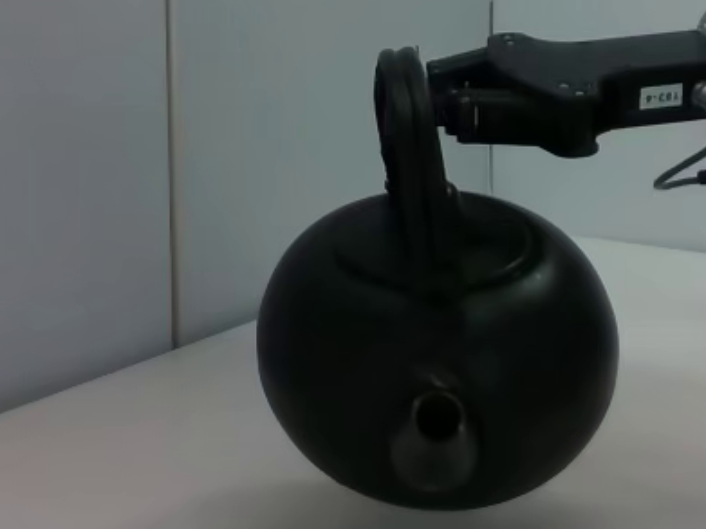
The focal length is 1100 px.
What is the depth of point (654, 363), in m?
0.615
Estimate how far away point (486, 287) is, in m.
0.364
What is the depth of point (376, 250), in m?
0.381
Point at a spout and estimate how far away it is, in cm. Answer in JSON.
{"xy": [434, 443], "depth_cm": 35.3}
